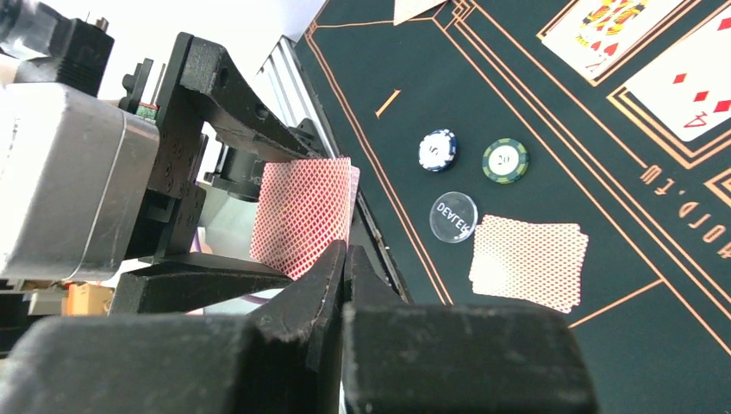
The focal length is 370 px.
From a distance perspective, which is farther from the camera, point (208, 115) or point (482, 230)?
point (482, 230)

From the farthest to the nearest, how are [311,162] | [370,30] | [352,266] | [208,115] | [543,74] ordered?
[370,30], [543,74], [311,162], [208,115], [352,266]

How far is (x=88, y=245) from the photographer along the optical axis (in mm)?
82

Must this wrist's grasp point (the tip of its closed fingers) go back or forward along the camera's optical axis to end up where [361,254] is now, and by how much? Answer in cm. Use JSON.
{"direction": "back", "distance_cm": 2.5}

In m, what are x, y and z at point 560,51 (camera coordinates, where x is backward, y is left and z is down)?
(-0.318, -0.172, -0.133)

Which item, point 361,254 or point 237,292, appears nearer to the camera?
point 361,254

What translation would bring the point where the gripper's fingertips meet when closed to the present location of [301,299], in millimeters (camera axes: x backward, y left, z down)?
(64, 8, 4)

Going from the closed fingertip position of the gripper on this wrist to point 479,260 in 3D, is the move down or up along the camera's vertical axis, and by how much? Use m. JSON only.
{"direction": "down", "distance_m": 0.033}

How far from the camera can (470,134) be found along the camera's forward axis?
36.7 cm

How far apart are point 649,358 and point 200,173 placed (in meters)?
0.436

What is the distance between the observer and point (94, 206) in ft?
0.272

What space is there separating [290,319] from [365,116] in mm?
428

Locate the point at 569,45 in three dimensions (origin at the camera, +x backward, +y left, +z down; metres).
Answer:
(-0.313, -0.177, -0.136)

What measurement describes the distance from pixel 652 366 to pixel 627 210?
0.347ft

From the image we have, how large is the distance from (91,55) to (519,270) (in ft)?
1.030

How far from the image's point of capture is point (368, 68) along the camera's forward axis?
1.603 feet

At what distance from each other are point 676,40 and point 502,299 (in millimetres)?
232

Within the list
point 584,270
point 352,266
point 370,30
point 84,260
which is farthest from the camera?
point 370,30

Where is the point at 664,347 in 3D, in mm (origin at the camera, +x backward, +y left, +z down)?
(-240, -199, 93)

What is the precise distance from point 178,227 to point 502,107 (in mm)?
296

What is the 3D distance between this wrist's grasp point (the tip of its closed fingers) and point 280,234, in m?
0.074

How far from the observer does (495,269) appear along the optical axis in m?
0.327

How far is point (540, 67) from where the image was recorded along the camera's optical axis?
32.8 centimetres

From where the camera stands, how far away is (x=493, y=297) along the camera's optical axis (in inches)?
12.77

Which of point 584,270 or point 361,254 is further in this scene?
point 584,270

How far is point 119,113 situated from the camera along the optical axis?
85 mm

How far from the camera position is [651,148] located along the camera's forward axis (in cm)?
26.2
